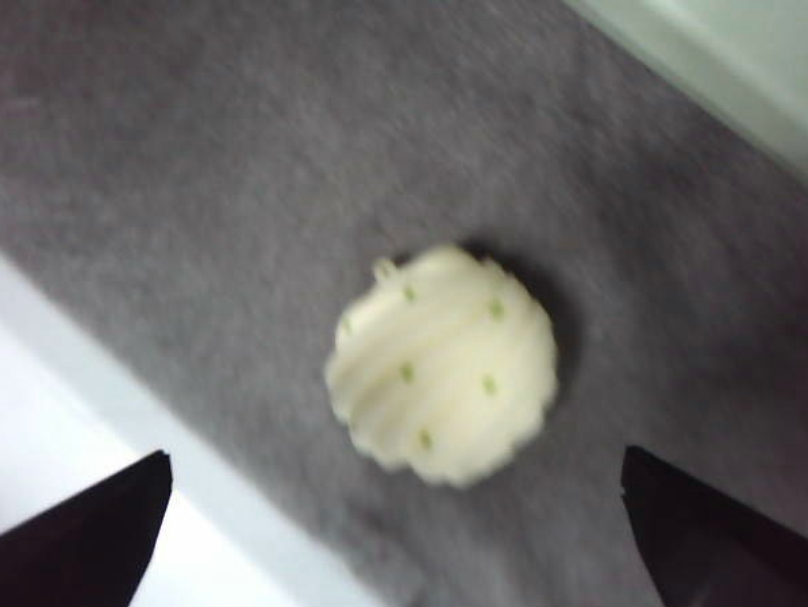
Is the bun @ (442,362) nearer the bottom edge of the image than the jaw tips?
No

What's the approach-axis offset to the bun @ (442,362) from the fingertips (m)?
0.027 m

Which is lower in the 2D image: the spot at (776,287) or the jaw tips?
The jaw tips

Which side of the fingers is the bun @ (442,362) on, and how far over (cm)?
Right: 1.0 cm

